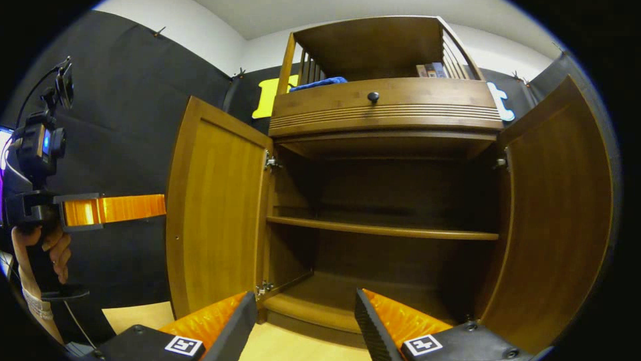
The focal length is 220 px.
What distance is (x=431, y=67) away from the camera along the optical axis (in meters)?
0.620

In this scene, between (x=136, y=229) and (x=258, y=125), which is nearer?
(x=136, y=229)

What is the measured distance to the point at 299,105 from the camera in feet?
1.717

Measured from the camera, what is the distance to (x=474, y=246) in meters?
0.421

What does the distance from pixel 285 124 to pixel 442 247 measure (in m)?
0.684

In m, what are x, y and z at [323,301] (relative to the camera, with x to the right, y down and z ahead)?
(0.014, 0.399, 0.532)

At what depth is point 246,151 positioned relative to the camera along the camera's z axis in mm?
460

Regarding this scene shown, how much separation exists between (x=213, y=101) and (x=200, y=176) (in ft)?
3.423

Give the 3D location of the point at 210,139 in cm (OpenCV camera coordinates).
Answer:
(-20.7, -9.3, 36.5)

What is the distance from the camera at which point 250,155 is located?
47.6cm

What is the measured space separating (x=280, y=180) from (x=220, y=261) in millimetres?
293

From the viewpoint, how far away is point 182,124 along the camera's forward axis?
30.1cm

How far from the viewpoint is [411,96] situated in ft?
1.346

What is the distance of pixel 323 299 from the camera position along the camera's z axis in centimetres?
54.9

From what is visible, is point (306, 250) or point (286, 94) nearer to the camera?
point (286, 94)

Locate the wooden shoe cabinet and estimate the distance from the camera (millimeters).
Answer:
(383, 107), 431 millimeters

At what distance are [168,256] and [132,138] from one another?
2.487 ft

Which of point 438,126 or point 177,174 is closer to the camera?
point 177,174
